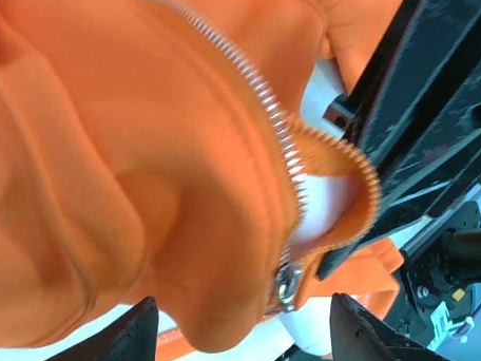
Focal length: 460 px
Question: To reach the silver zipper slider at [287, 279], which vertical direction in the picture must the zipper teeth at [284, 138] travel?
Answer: Down.

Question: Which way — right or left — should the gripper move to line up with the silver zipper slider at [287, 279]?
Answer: Right.

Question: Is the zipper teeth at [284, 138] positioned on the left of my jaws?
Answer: No.

